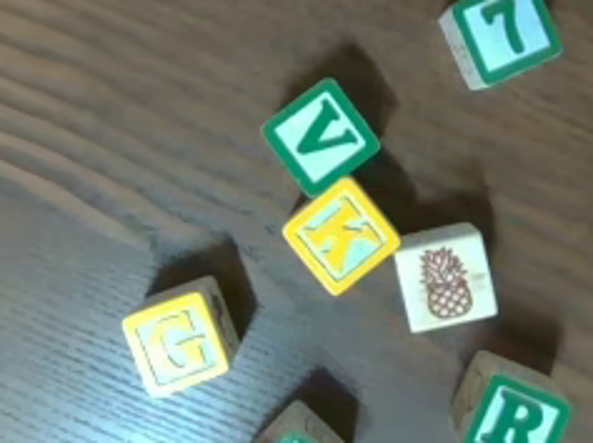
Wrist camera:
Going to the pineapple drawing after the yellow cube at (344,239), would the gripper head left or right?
right
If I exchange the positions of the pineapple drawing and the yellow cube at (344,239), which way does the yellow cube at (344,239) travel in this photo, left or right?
right
